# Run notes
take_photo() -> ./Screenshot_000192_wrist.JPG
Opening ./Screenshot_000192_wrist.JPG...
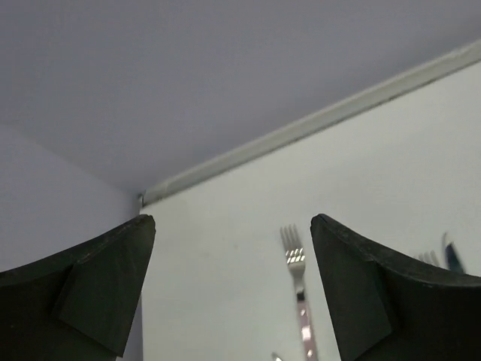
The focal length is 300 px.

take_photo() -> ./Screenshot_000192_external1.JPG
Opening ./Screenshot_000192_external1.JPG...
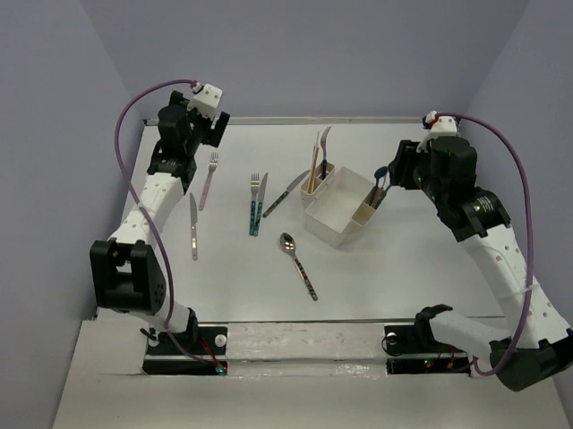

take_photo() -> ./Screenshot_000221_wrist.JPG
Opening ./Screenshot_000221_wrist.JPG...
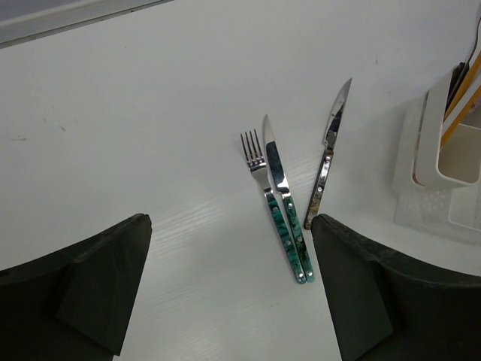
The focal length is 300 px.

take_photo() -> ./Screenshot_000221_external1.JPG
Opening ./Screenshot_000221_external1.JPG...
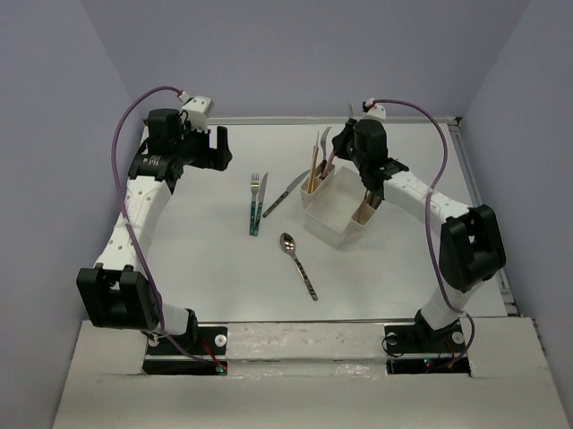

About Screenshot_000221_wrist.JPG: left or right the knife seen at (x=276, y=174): right
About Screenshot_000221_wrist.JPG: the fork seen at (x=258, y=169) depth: 15.9 in
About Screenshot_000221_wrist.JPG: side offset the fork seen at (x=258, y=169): 1.1 in to the right
